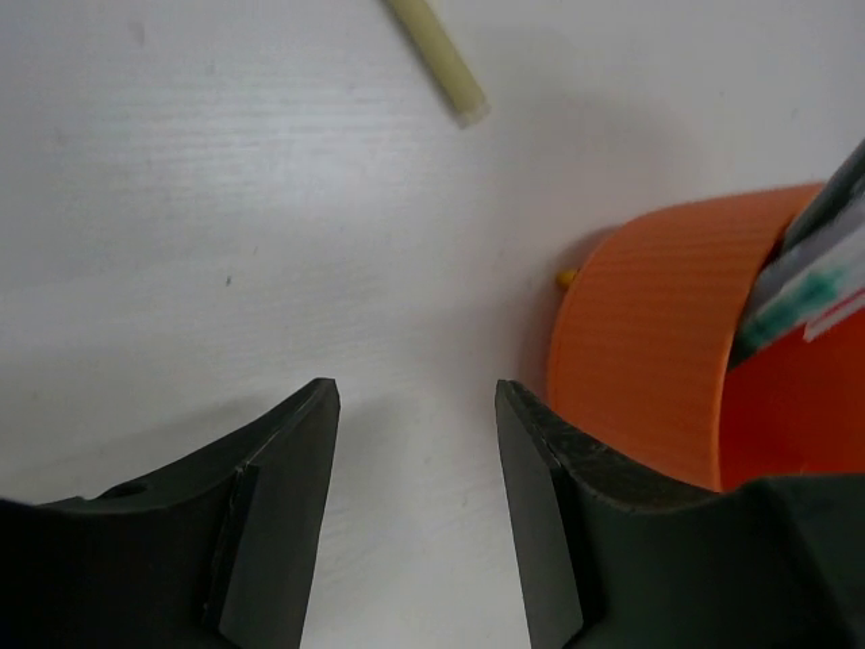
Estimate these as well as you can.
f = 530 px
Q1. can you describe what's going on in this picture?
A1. two dark gripper fingers reach in from the bottom over a pale, slightly marked surface. on the right there's an orange container with some greyish, white and green items sticking into it, and a yellowish stick-like thing lies near the top. a little yellow bit also peeks out from behind the container.

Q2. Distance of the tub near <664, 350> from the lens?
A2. ~16 centimetres

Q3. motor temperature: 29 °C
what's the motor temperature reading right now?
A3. 29 °c

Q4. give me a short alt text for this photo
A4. a dark robot gripper hovers over a pale surface beside an orange container.

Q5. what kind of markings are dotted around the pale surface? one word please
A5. specks

